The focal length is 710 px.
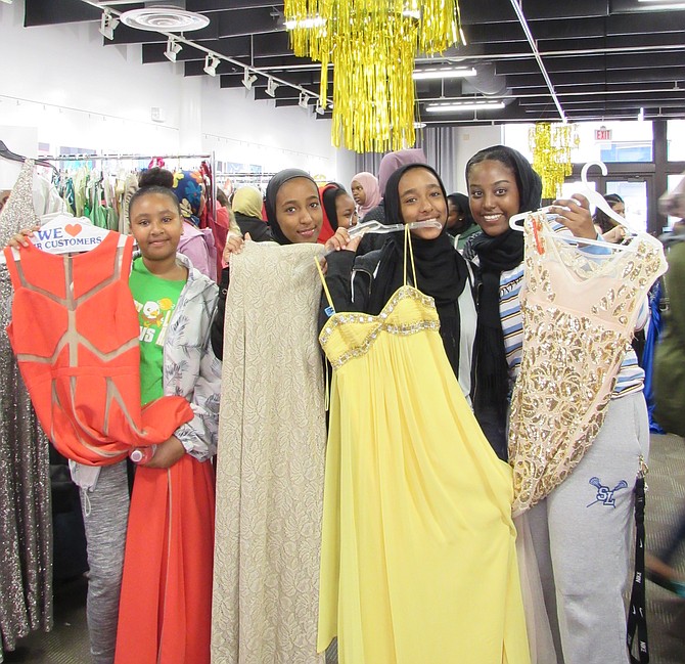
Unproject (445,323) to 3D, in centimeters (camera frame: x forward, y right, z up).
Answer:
(188, 27, 2)

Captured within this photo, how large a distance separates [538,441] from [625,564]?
0.38 meters

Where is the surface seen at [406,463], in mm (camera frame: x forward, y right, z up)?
(1768, 159, -328)

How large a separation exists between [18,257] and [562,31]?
20.9ft

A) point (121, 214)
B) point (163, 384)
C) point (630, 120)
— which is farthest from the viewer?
point (630, 120)

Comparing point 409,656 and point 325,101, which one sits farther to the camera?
point 325,101

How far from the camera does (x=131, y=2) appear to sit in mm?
5828

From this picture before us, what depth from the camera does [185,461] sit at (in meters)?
2.10

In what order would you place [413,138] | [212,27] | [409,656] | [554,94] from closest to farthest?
[409,656], [413,138], [212,27], [554,94]

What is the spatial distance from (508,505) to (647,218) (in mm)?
12583

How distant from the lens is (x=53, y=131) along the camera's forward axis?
6.45 m

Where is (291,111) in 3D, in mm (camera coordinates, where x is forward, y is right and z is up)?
(11375, -810, 3536)

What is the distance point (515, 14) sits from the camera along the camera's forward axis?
629 cm

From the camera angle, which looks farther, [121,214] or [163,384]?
[121,214]

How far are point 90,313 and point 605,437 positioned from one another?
1.44 metres

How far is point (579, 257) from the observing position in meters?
1.76

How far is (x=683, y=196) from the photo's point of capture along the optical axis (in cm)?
186

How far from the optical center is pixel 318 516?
6.12 feet

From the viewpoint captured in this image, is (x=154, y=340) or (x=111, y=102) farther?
(x=111, y=102)

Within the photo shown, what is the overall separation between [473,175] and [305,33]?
2.84 ft

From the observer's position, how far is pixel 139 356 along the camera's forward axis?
81.3 inches

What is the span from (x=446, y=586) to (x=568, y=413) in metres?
0.51

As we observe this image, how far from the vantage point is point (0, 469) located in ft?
7.62
